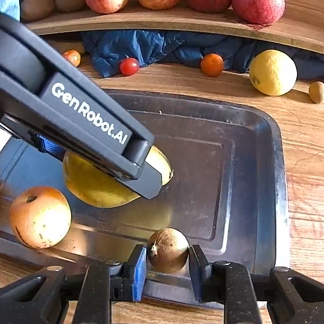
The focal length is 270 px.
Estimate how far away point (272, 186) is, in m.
0.21
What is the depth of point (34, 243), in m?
0.17
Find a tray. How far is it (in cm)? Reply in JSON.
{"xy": [276, 169], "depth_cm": 21.4}
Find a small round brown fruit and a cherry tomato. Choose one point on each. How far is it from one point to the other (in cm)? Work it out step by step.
Small round brown fruit: pixel (168, 250), depth ≈ 13.0 cm
Cherry tomato: pixel (129, 66), depth ≈ 32.3 cm
Offset in the image plane ≈ 19.6 cm
Depth offset = 32.3 − 13.0 = 19.3 cm
Distance = √(offset in the image plane² + depth offset²) = √(19.6² + 19.3²) = 27.5 cm
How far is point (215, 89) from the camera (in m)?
0.31
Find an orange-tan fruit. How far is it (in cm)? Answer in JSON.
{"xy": [40, 216], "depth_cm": 16.2}
